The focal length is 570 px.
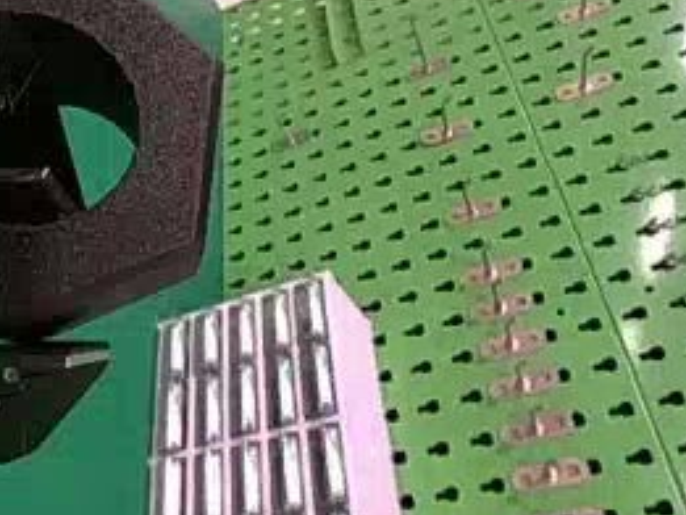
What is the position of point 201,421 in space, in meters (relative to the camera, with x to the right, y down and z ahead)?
(-0.148, 0.172, 0.585)

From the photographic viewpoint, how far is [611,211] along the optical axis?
2.308 feet

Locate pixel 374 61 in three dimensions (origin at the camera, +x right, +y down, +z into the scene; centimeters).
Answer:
(5.4, -33.9, 99.4)

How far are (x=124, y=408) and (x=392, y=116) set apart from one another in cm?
59.4

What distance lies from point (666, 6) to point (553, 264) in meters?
0.456

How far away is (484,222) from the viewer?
2.487ft

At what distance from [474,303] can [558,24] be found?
1.589ft

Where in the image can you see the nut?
(180, 130)

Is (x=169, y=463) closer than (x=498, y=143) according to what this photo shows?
Yes

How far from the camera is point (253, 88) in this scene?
1.079 meters

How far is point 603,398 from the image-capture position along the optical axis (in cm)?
60.0

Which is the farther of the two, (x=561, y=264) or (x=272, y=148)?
(x=272, y=148)

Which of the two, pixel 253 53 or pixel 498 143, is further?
pixel 253 53

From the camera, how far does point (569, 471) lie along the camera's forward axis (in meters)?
0.576

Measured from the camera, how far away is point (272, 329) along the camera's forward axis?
2.028 ft

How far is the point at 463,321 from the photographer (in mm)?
715

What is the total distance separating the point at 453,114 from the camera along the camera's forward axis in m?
0.874

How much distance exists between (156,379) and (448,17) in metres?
0.760
